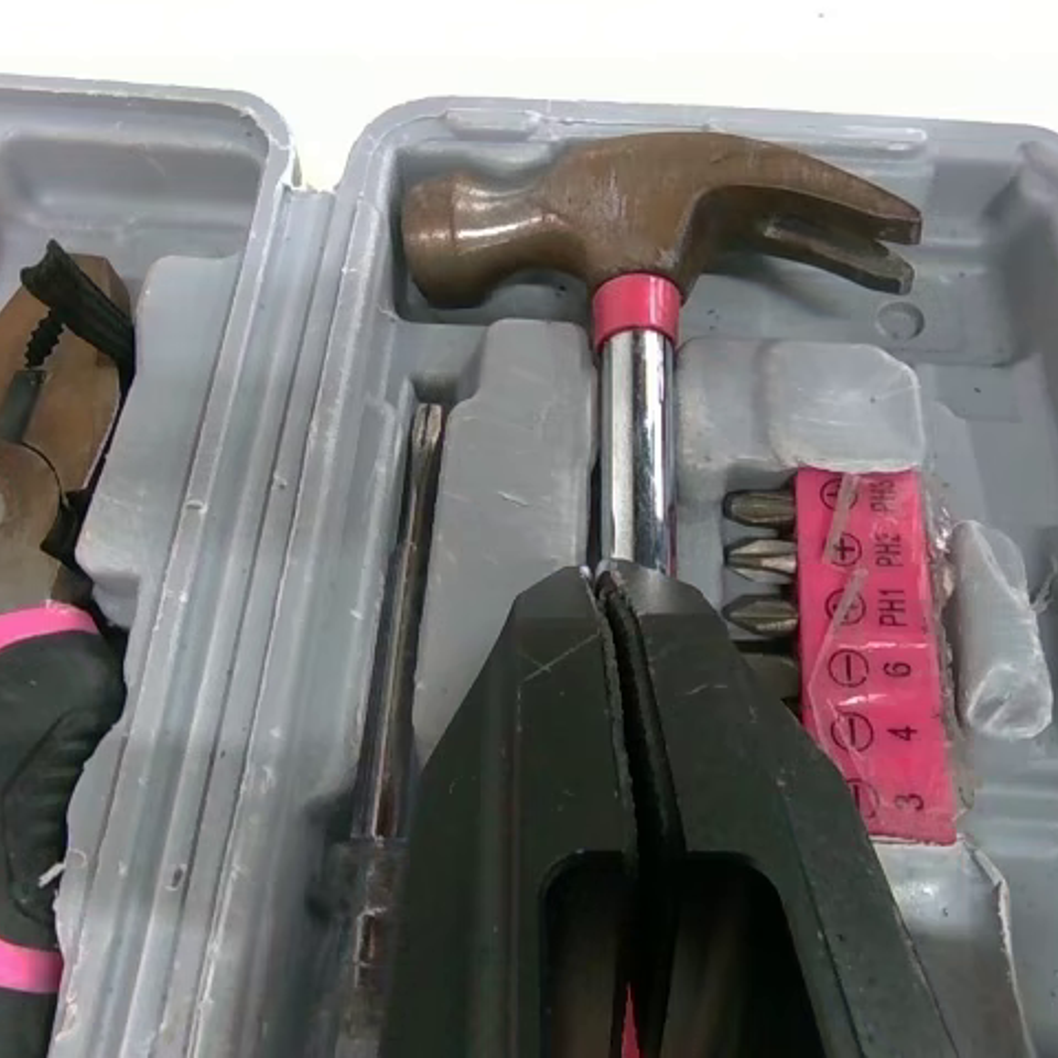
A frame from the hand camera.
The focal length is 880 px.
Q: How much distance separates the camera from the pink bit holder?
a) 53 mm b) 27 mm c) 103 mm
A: c
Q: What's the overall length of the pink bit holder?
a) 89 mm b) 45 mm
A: b
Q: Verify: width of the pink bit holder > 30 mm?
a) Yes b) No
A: b
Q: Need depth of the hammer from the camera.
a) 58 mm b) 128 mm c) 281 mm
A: b
